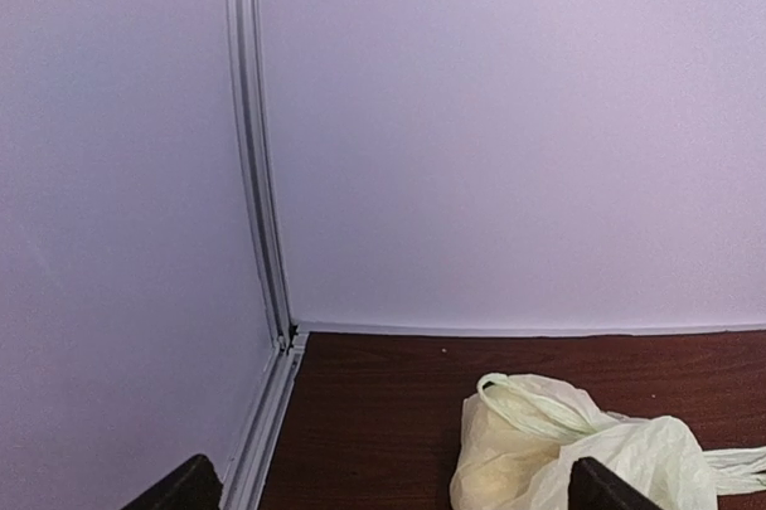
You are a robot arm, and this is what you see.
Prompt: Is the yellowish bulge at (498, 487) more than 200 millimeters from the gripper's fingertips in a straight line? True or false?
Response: True.

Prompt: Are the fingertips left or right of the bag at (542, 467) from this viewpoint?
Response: left

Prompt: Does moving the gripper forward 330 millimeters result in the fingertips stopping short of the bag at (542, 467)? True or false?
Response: False.

